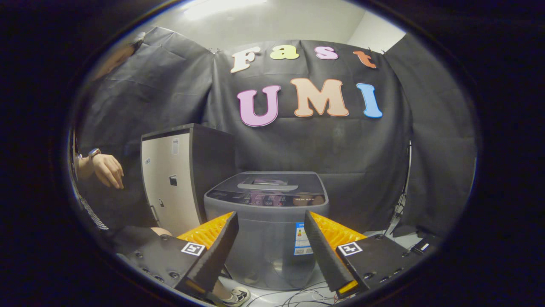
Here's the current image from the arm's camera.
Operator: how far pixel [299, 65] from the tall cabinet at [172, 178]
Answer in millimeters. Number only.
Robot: 1019
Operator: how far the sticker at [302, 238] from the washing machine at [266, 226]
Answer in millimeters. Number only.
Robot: 102
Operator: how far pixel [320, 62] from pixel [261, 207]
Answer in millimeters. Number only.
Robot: 1045
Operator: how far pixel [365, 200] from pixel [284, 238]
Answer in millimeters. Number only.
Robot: 679
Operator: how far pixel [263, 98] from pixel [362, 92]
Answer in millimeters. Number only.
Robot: 658
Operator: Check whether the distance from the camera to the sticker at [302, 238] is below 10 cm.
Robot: no
